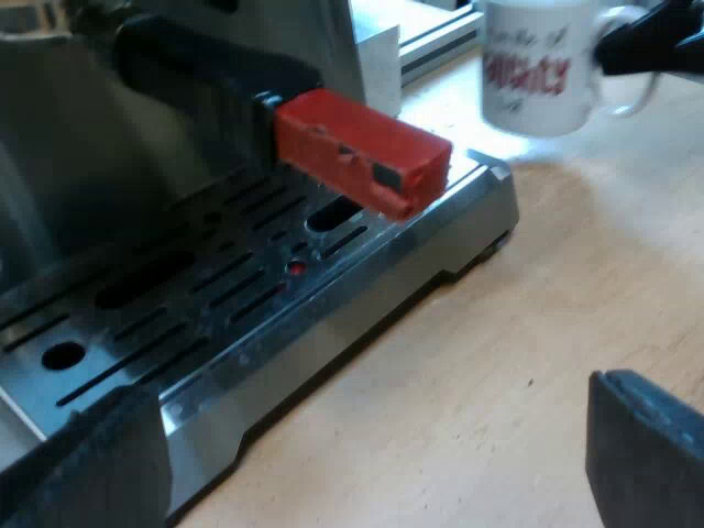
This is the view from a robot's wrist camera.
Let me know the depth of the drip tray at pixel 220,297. approx. 13.0 inches
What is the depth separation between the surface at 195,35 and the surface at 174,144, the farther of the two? approx. 6.7 inches
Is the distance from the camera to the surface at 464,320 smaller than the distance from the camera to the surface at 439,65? yes
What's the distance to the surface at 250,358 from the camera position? approx. 11.9 inches
